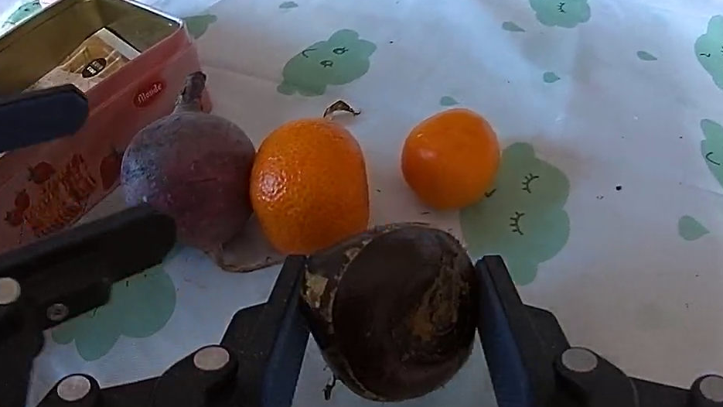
Suppose each object is pasted where the other one was. Is the smaller orange at 449,159 now to the right or left of the large orange at 308,186?
Left
Would the pink tin at 61,178 get closer to the centre if the camera's view shifted left?
Yes
Approaching the smaller orange at 449,159 to sweep it over to the large orange at 308,186: come at it from the right or left, in camera terms?
Right
Suppose a cable pulls the dark brown fruit at 395,313 and the large orange at 308,186 toward the lens at the same speed. Does the large orange at 308,186 arrive first?
No
